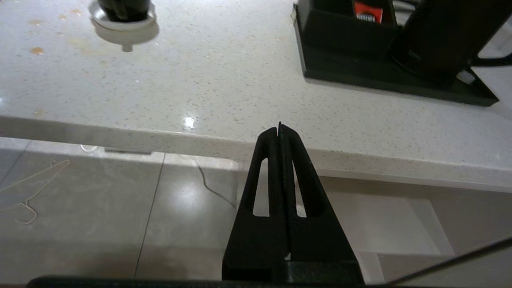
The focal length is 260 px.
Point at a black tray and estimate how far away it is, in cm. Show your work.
Pixel: (329, 65)
Endpoints: (297, 43), (488, 106)
Apparent span = √((488 - 297)² + (106 - 43)²) = 201 px
Real span ≈ 35.9 cm
Distance from the camera = focal length · real span / apparent span = 260 · 35.9 / 201 = 46.4 cm
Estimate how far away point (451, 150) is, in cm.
37.0
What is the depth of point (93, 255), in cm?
101.2
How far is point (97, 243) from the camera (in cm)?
104.1
